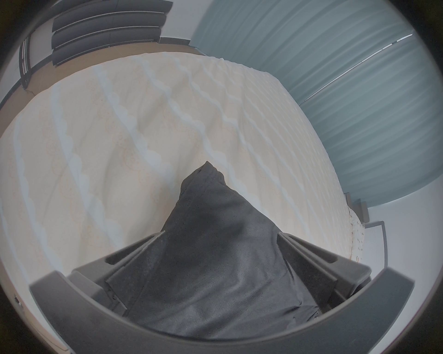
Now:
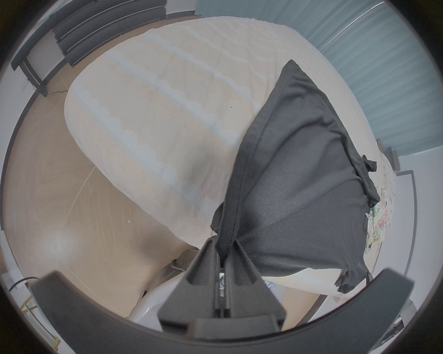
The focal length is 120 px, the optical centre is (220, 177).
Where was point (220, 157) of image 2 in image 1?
moved
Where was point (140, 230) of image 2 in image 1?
out of view
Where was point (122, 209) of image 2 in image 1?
out of view
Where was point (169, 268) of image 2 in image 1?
out of view
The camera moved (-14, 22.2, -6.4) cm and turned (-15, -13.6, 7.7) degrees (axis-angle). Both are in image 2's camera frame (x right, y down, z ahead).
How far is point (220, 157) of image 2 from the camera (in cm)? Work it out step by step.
Match in image 1: it moved, so can't triangulate
Depth: about 13.0 cm
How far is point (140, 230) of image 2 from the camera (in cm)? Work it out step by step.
Match in image 1: out of view, so can't triangulate
Depth: about 45.6 cm
